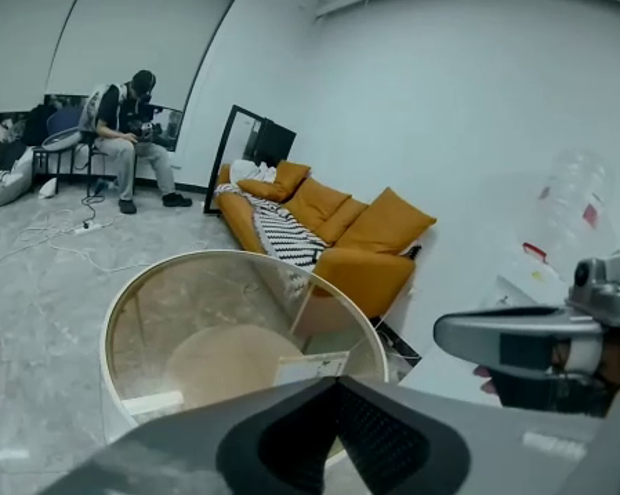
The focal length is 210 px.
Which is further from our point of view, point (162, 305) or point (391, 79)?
point (391, 79)

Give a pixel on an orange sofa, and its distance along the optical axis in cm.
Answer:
[352,237], 111.2 cm

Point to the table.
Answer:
[131, 313]

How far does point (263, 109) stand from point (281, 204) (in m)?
1.458

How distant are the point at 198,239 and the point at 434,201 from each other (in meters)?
1.537

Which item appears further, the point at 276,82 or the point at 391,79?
the point at 276,82

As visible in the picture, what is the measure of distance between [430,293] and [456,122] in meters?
0.927

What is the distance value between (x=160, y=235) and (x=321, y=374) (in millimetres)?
1537

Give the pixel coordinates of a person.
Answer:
(131, 133)

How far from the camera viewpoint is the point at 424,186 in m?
1.016

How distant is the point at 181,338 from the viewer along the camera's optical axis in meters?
0.515

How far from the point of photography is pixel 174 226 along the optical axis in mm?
1482

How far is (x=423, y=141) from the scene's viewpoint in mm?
1025

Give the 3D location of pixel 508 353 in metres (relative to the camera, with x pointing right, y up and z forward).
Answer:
(0.101, -0.052, 0.071)

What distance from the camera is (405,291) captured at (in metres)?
1.069

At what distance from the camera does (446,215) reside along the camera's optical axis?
0.918 m

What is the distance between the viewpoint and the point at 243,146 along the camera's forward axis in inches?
70.92

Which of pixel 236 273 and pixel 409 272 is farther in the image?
pixel 409 272

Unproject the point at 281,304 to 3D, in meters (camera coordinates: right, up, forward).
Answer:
(-0.100, -0.191, 0.687)

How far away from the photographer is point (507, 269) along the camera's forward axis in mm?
505
